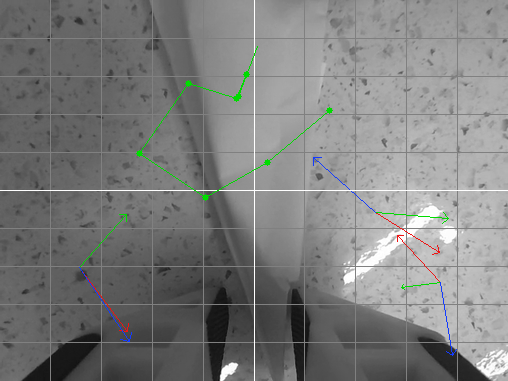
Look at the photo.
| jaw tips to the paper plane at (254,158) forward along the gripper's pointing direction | 13 mm |
